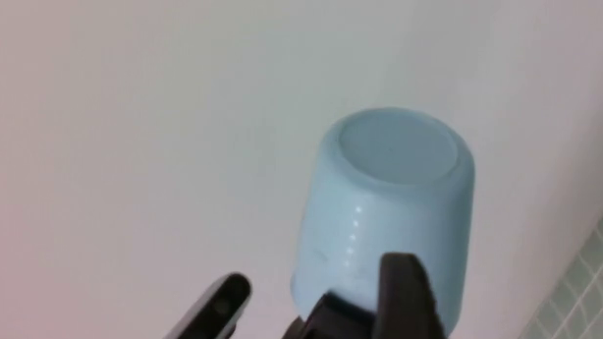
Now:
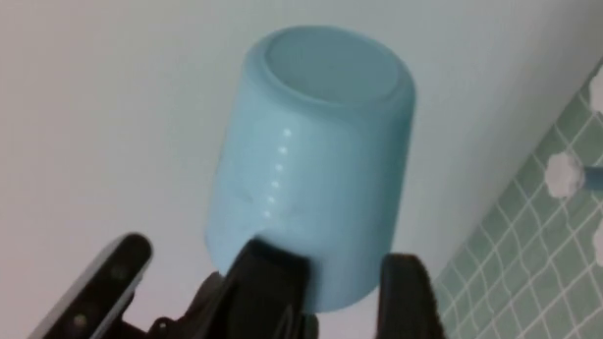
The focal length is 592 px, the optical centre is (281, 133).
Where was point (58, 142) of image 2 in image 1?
[152, 190]
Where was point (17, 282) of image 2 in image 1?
[111, 322]
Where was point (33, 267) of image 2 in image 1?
[126, 308]
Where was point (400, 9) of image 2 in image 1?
[466, 59]
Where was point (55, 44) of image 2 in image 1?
[152, 101]
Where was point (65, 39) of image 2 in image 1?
[161, 97]
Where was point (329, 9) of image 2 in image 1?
[398, 61]
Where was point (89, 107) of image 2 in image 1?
[180, 157]
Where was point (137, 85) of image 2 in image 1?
[222, 136]
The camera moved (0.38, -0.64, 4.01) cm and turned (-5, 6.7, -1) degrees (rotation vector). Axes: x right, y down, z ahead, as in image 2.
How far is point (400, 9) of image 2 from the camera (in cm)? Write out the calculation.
In image 1: (466, 59)
Lens distortion: small
Corrected for the turn = (466, 59) rotated by (5, -6.7, 1) degrees = (396, 11)
Disparity in x = 396 − 400 = -4 px, too small to triangulate
Depth by eye ≈ 47.6 cm
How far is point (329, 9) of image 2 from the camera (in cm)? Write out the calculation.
In image 1: (398, 61)
Lens distortion: small
Corrected for the turn = (398, 61) rotated by (5, -6.7, 1) degrees = (330, 11)
Disparity in y = 11 − 9 = 2 px, too small to triangulate
Depth by eye ≈ 48.0 cm
